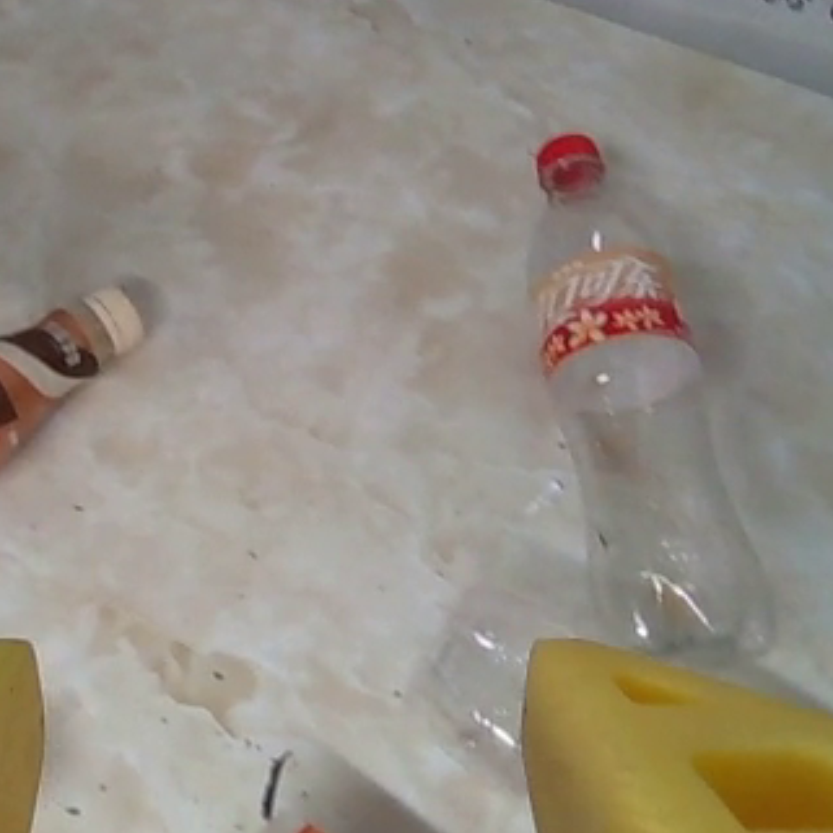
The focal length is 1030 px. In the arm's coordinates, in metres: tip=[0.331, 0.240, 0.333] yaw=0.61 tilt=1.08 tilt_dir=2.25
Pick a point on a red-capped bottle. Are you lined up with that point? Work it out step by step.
Red-capped bottle: pixel (631, 421)
Spot straight below the gripper: below the image
Gap right in the image ≈ 0.105 m
Gap up in the image ≈ 0.173 m
Image right, in the arm's axes = (cos(yaw), sin(yaw)) = (cos(0.61), sin(0.61)) = (0.820, 0.573)
Image up, in the arm's axes = (-sin(yaw), cos(yaw)) = (-0.573, 0.820)
Move = gap right × image right + gap up × image up = 0.105 × (0.820, 0.573) + 0.173 × (-0.573, 0.820) = (-0.013, 0.202) m
Goal = tip + move = (0.331, 0.240) + (-0.013, 0.202) = (0.318, 0.442) m
Length of the move = √((-0.013)² + 0.202²) = 0.202 m
Lined up (within 0.02 m)? 0.202 ≥ 0.02, so no
